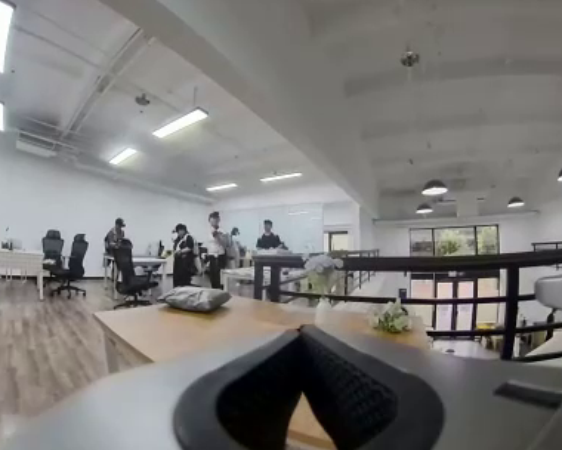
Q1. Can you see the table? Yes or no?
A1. yes

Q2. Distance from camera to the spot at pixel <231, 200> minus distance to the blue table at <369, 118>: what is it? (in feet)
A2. This photo doesn't show any blue table.

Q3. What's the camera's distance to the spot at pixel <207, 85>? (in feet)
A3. 9.7ft

